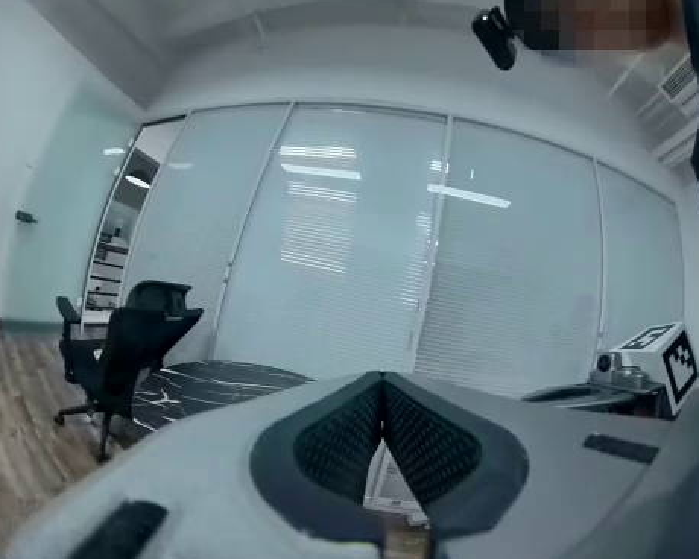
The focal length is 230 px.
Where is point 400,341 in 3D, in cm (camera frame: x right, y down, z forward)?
(24.6, 30.7, 109.7)

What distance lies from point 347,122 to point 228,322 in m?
1.459

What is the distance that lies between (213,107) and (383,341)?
2344 millimetres

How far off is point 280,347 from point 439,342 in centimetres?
82.3

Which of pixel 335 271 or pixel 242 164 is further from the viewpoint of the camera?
pixel 242 164

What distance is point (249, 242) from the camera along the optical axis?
4.340 ft

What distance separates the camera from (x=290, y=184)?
1328 millimetres

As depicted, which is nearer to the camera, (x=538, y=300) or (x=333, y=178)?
(x=538, y=300)

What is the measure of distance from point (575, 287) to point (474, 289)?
642mm

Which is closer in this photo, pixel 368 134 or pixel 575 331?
pixel 575 331

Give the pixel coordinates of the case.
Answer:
[391,480]

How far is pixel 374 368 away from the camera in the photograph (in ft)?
3.617

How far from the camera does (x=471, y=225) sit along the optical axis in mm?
1101

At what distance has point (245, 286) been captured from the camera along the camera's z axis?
4.226ft

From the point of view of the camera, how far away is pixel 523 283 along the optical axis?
39.78 inches

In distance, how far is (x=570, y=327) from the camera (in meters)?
0.923

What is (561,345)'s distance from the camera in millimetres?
924

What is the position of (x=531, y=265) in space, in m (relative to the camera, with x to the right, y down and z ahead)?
(0.976, -0.064, 1.012)
